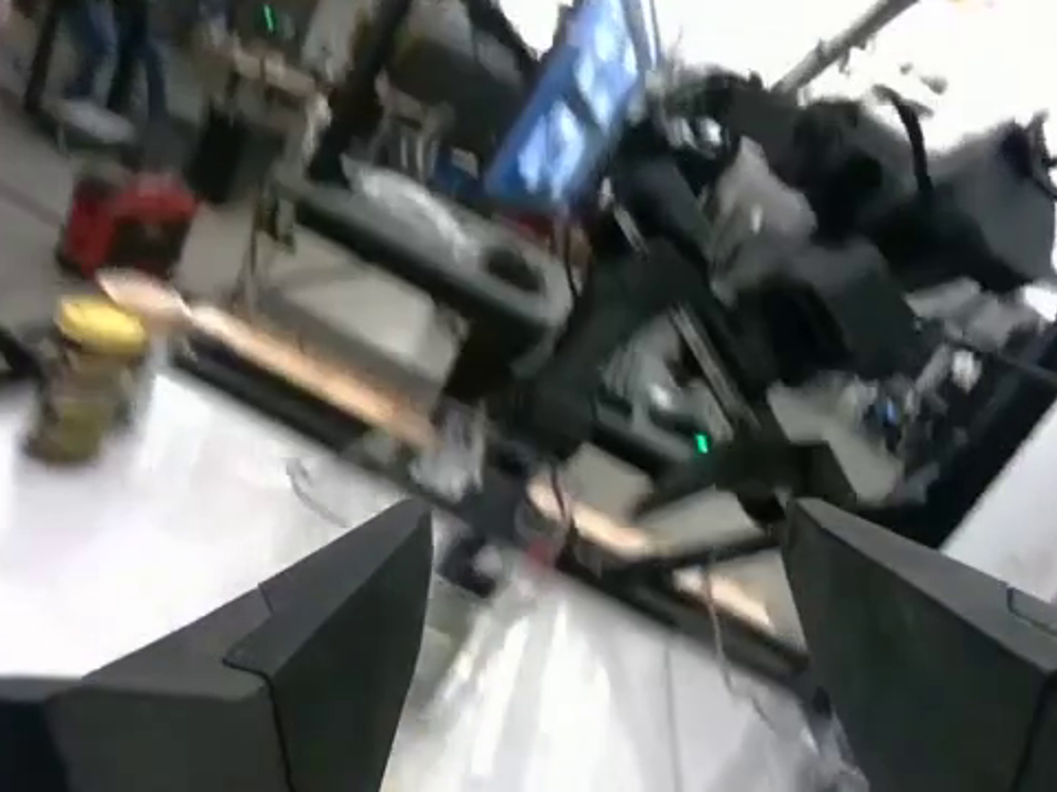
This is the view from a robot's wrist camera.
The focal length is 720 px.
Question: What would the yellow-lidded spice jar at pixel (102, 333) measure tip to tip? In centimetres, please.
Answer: 11.7 centimetres

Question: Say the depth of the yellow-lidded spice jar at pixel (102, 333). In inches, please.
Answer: 18.3 inches

